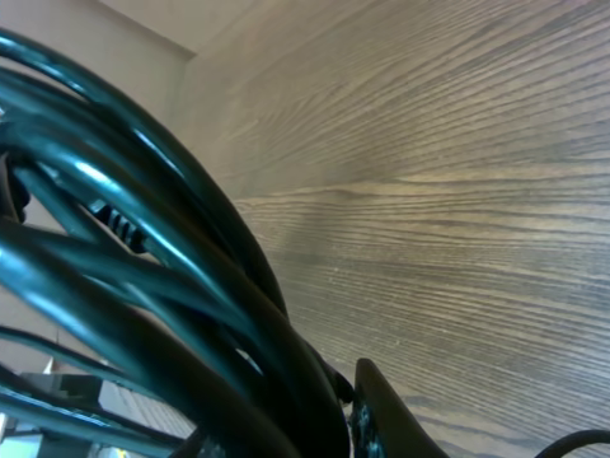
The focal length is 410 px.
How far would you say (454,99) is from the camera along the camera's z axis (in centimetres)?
32.1

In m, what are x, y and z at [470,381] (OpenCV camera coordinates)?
(0.105, 0.096, 0.255)

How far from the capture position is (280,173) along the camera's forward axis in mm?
511

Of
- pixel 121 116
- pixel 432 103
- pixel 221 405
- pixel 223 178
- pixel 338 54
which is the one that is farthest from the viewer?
pixel 223 178

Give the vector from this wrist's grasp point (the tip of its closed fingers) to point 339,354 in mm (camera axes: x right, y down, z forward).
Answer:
(26, 73, 258)

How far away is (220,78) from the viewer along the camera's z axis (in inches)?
31.06

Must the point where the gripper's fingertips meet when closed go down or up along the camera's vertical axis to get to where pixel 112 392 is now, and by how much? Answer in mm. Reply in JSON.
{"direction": "down", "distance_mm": 285}

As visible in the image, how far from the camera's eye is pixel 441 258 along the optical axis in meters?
0.29

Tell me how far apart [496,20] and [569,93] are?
0.317 ft

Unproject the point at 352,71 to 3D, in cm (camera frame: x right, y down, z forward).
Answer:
(5.2, -17.0, 44.3)

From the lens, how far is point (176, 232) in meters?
0.08

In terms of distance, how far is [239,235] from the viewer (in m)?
0.09

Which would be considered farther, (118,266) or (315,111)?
(315,111)

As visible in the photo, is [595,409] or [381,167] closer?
[595,409]

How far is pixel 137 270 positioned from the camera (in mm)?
78

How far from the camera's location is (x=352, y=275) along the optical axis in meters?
0.36

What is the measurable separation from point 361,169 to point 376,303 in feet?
0.42

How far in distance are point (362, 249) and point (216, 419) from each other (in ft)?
1.01

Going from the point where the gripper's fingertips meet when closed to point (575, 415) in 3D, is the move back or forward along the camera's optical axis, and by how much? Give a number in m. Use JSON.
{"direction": "forward", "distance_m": 0.111}

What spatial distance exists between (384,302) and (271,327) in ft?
0.86

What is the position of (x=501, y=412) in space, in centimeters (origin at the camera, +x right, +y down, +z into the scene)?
(11.5, 10.8, 23.6)

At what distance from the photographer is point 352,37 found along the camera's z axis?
0.46m

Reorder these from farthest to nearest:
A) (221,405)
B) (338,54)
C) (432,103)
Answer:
(338,54) → (432,103) → (221,405)

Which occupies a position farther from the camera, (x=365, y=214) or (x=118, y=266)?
(x=365, y=214)

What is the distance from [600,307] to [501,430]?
0.295ft

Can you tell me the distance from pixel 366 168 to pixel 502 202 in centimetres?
14.5

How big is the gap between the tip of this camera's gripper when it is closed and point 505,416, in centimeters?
19.3
